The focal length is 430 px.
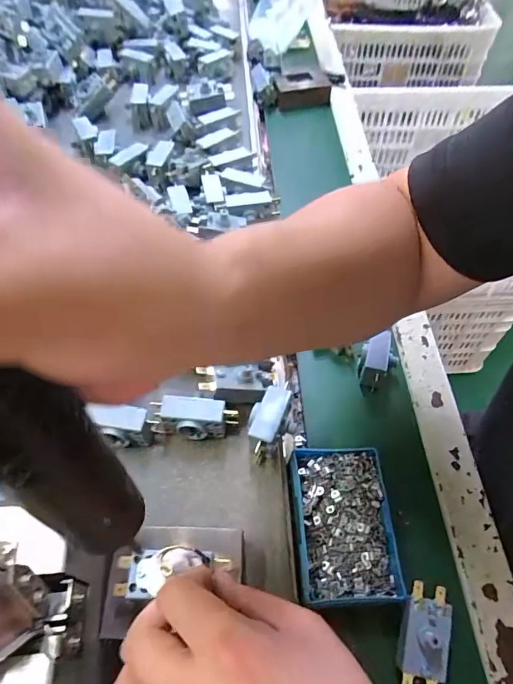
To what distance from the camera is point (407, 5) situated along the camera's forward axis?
145.3 cm

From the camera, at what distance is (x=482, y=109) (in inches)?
41.75

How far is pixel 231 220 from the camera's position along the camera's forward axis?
1.466 feet

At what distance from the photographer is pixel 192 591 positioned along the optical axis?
0.18 metres

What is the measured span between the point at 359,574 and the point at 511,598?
0.11m

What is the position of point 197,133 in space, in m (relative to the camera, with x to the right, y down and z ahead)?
(-0.068, -0.230, 0.563)

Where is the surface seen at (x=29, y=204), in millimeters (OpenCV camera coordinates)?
(-44, -25, 91)

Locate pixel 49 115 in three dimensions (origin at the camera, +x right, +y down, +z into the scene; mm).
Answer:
(-258, -268, 613)

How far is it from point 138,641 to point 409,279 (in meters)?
0.25

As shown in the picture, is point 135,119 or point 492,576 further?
point 135,119

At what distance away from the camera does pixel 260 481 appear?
30.3cm

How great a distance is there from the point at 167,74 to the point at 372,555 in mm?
683

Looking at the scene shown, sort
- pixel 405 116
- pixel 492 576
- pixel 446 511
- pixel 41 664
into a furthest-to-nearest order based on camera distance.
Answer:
pixel 405 116 > pixel 446 511 > pixel 492 576 > pixel 41 664

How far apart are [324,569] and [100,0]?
76.3 centimetres

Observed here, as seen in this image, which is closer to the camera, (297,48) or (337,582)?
(337,582)

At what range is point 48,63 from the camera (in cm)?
60.4

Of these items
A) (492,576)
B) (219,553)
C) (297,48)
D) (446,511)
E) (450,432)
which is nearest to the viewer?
(219,553)

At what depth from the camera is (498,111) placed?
0.27 metres

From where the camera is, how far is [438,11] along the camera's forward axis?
4.551ft

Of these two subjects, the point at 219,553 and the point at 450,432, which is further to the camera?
the point at 450,432

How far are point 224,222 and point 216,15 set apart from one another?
17.79 inches

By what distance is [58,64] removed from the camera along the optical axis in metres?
0.62

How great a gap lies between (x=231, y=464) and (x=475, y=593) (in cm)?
20.1
